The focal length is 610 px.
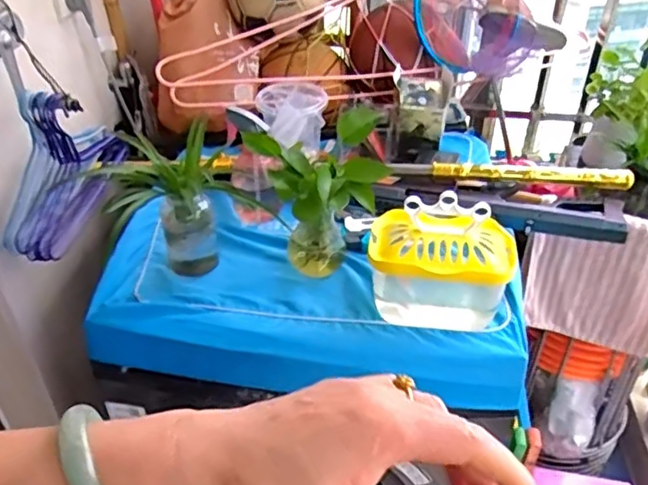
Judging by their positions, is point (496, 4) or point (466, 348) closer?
point (466, 348)

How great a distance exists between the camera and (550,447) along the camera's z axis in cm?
126.1

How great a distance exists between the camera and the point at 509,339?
2.545 feet

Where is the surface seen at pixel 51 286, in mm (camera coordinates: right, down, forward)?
(-454, 74, 1013)

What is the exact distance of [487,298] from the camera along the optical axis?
78.2 cm

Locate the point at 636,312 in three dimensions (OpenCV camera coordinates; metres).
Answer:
(0.553, 0.124, 1.077)

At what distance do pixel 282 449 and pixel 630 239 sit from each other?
0.92 m

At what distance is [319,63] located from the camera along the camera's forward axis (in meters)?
1.25

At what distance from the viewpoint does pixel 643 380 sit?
62.41 inches

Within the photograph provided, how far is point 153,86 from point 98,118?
0.13m

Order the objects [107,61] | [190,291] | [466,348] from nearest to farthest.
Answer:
[466,348] → [190,291] → [107,61]

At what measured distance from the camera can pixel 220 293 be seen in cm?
84.7

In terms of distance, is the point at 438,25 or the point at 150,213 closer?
the point at 150,213

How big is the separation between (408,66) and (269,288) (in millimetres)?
574

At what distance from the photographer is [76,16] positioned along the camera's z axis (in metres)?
1.05

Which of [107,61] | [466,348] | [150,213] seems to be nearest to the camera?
[466,348]

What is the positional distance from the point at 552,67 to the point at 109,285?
1.05m

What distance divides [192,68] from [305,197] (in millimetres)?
466

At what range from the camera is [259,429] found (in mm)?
263

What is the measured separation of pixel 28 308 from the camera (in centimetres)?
101.3

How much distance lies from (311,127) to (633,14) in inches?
28.99

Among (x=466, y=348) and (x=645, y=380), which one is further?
(x=645, y=380)

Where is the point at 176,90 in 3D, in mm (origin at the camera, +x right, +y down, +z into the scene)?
(-272, -280, 1122)
